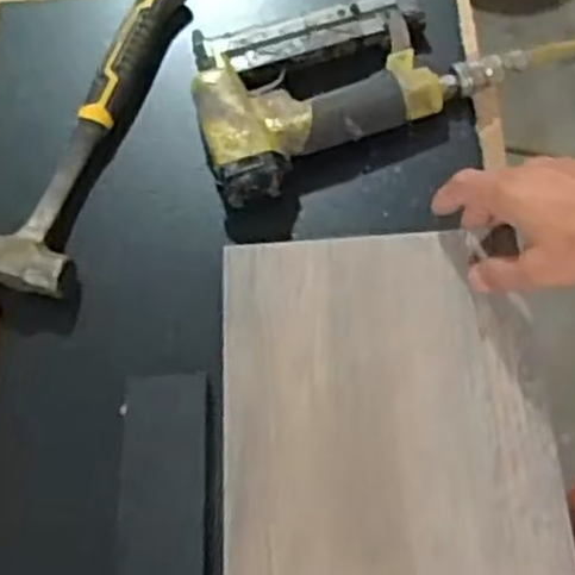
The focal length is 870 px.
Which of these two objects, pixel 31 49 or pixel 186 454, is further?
pixel 31 49

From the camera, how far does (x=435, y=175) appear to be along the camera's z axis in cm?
61.5

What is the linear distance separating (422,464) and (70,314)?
0.833ft

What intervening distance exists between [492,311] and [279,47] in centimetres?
25.3

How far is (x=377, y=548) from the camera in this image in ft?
1.629

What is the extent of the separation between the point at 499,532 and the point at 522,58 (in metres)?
0.333

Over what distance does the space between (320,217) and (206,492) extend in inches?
7.92

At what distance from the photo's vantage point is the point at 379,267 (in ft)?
1.857

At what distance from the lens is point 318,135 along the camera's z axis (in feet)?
1.996

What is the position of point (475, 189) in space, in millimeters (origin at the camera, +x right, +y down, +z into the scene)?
(112, -58, 512)

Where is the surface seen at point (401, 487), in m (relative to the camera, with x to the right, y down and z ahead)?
(0.065, 0.113, 0.509)

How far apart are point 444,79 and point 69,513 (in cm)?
38.8

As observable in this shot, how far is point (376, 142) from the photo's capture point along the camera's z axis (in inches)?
24.66

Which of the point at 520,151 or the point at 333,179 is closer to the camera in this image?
the point at 333,179

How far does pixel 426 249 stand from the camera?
56.8cm

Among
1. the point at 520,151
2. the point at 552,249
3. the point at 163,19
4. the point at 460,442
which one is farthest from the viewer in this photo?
the point at 520,151

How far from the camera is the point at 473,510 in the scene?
502 mm

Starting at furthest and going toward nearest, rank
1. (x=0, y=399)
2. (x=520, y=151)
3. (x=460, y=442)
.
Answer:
(x=520, y=151) > (x=0, y=399) > (x=460, y=442)

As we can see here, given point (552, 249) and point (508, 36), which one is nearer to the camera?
point (552, 249)

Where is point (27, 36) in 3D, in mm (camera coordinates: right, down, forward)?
(-211, -204, 693)

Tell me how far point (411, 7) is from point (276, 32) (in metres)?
0.107

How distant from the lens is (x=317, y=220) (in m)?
0.610

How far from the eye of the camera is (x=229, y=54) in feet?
2.079
